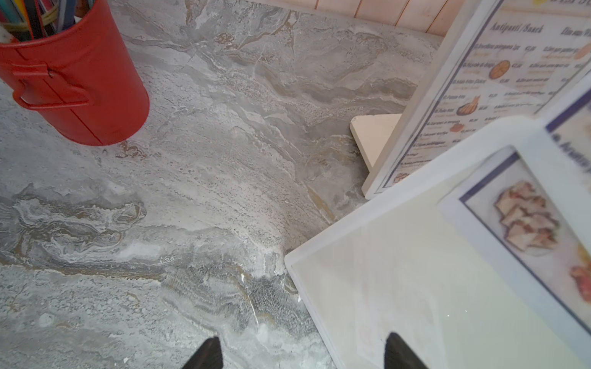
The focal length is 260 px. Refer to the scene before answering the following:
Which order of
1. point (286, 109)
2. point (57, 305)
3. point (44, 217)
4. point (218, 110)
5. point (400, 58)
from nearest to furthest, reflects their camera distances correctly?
point (57, 305), point (44, 217), point (218, 110), point (286, 109), point (400, 58)

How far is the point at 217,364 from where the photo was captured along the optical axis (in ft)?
0.284

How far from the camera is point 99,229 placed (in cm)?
23.9

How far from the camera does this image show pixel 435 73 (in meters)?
0.185

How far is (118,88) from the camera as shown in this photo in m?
0.232

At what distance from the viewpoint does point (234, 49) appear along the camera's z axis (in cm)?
34.0

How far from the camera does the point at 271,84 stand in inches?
13.14

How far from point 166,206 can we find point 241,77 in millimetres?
172

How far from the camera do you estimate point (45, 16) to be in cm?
18.2

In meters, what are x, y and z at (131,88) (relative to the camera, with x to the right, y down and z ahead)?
(-0.152, -0.083, 0.248)

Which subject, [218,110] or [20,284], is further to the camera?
[218,110]

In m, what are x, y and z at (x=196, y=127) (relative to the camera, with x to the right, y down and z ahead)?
(-0.110, -0.059, 0.293)

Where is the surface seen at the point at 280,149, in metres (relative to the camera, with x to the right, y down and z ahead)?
(-0.018, -0.038, 0.306)

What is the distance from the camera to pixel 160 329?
8.72 inches

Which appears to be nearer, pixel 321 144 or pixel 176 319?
pixel 176 319

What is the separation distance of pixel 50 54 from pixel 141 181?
0.378 feet

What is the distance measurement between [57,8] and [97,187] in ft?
0.466

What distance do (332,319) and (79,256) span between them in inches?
9.07

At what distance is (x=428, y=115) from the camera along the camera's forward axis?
0.215 metres

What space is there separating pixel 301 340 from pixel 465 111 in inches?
9.80

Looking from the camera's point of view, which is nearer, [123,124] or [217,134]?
[123,124]

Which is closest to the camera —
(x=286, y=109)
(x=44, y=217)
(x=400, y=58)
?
(x=44, y=217)

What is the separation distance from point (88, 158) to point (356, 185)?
0.927 ft
